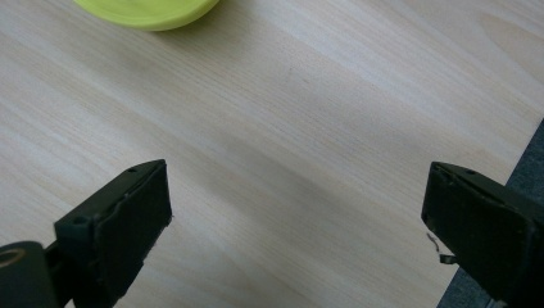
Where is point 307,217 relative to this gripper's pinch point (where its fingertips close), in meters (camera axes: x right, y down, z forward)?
(0.010, 0.028, 0.038)

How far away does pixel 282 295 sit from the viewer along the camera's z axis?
0.15 metres

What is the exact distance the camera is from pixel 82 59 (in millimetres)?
153

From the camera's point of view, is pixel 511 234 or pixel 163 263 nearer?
pixel 511 234

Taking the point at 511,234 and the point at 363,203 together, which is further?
the point at 363,203

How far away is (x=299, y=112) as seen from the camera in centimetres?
15.2

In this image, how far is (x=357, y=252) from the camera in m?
0.15

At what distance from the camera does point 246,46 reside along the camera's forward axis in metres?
0.15

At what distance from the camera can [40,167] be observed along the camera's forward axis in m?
0.15

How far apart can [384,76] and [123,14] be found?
0.13 metres

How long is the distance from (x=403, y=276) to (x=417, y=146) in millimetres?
70

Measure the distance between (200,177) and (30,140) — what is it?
9.6 centimetres

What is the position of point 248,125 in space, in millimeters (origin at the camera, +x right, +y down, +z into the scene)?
(-13, -16, 152)

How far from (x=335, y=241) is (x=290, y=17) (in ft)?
0.41

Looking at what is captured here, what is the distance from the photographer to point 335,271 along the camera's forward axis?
0.490 ft

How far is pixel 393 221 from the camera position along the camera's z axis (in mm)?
150

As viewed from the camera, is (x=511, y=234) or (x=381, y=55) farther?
(x=381, y=55)

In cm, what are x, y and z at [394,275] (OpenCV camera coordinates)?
(6.6, 6.5, 14.9)

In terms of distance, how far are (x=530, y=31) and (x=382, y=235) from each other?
139 millimetres

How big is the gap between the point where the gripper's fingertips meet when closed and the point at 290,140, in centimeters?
4.2

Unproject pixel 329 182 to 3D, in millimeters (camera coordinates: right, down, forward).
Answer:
(31, 16, 151)

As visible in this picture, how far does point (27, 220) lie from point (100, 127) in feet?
0.21

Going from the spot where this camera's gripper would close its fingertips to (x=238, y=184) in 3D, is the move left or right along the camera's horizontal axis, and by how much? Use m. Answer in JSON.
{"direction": "left", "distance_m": 0.027}

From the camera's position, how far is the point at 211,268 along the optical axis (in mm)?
149

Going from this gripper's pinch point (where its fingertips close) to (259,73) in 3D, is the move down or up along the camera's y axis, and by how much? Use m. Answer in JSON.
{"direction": "up", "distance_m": 0.050}
